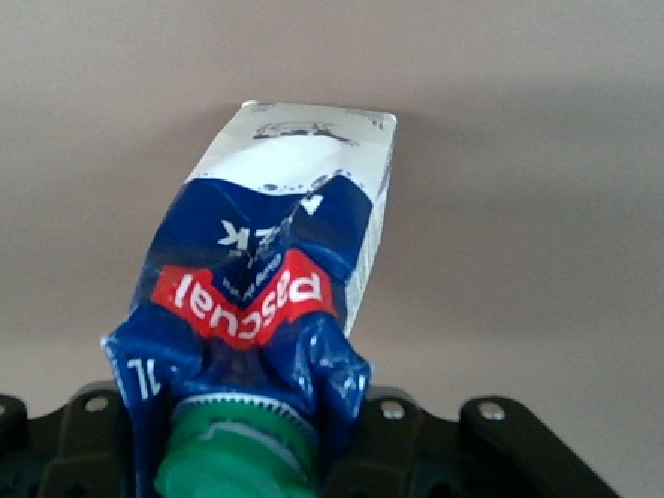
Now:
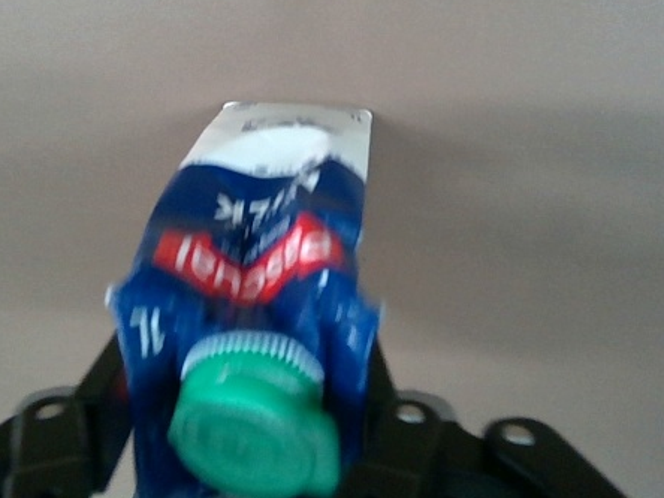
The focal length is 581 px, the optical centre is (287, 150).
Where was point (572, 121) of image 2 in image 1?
[501, 120]
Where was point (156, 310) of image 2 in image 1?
moved
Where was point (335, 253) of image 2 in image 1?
moved
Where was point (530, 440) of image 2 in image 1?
on the gripper
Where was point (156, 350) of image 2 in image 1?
moved
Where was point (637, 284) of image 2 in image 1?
[577, 264]
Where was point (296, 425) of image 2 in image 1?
moved
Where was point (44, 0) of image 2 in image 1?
out of view
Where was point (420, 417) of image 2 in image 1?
on the gripper
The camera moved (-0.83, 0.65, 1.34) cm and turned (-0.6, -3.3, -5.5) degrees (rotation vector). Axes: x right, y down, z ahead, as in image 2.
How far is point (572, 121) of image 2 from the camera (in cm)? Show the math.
Same point in image 1: (501, 120)
Lens distortion: small
With the camera's turn undone = (501, 120) rotated by (0.6, 3.3, 5.5) degrees = (542, 136)
Shift in x = 542 - 572 = -30 px
Pixels from centre = 542 - 287 = 255 px
Depth = (focal length * move right - pixels from centre * move ahead) / shift = (581 * (-0.83) - 255 * 1.34) / (-30) = (-482.23 - 341.7) / (-30) = -823.93 / (-30) = 27.5 cm
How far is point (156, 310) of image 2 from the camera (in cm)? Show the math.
Same point in image 1: it moved, so can't triangulate
Depth ~ 11.5 cm
